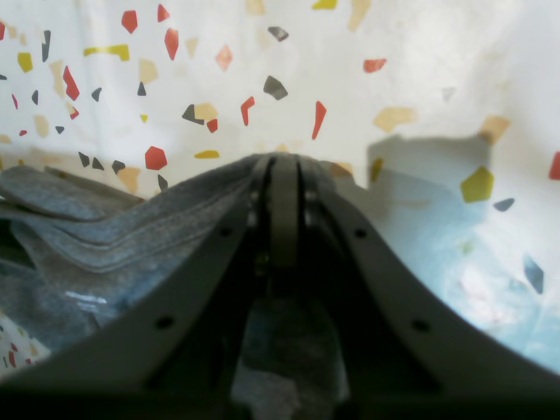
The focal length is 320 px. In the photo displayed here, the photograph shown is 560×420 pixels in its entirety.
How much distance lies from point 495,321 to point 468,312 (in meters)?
0.010

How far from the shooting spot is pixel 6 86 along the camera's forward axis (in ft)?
0.623

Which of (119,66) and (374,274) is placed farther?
(119,66)

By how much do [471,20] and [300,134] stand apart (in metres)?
0.067

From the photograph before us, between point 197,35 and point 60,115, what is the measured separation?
100mm

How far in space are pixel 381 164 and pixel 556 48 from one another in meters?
0.061

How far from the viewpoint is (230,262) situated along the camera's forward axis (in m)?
0.075

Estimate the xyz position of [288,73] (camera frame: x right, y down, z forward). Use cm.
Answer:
(0.3, -5.3, 12.4)

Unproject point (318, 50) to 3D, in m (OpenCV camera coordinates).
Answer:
(0.014, -0.059, 0.117)

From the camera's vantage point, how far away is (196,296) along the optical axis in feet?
0.215

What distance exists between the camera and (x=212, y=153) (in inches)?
5.83

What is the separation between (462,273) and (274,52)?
0.367 ft

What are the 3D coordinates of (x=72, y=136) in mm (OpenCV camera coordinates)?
(-115, -41, 181)

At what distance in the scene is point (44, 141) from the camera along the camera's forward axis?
7.50 inches

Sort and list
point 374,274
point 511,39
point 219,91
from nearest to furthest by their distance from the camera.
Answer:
point 374,274, point 511,39, point 219,91

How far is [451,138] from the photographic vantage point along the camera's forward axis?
0.109 metres

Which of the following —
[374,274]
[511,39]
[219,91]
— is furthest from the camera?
[219,91]

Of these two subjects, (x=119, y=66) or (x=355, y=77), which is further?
(x=119, y=66)

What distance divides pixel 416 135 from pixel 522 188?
0.039m

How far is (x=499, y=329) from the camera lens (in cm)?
12.1

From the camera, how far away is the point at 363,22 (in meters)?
0.109

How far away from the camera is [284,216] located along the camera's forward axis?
0.091 meters
